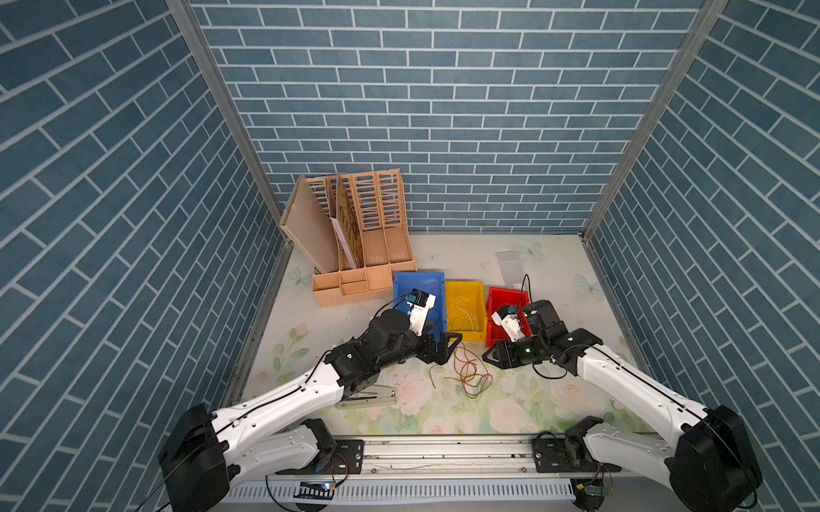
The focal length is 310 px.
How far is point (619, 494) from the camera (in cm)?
70.8
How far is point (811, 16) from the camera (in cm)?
55.6
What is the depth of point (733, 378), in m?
0.680
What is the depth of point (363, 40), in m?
0.769
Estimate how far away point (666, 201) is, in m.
0.869
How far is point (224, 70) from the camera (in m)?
0.823
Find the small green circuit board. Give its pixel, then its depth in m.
(596, 490), 0.717 m
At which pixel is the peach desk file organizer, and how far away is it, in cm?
(376, 203), 111.6 cm
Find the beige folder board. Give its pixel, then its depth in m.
(305, 216), 0.990 m
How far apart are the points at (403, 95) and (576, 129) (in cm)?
52.7
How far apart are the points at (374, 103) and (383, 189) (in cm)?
28.6
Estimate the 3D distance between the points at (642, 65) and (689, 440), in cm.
87.9
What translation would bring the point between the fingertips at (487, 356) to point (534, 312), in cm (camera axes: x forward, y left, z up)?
-14.5, -7.1, 13.8
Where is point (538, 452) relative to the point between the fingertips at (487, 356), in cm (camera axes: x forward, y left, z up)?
-6.5, -10.9, -21.3
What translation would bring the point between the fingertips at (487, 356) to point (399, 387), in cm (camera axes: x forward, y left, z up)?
4.3, 23.2, -9.8
